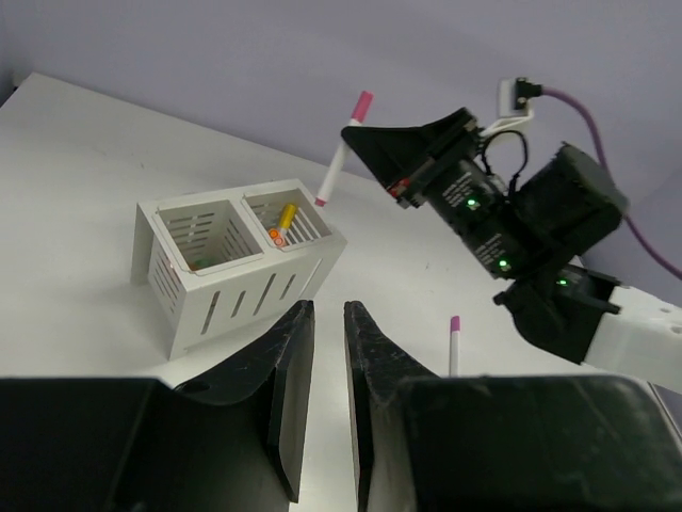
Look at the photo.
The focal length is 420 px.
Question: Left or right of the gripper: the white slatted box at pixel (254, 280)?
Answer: left

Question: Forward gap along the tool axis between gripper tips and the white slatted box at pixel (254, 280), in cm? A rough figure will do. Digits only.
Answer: 16

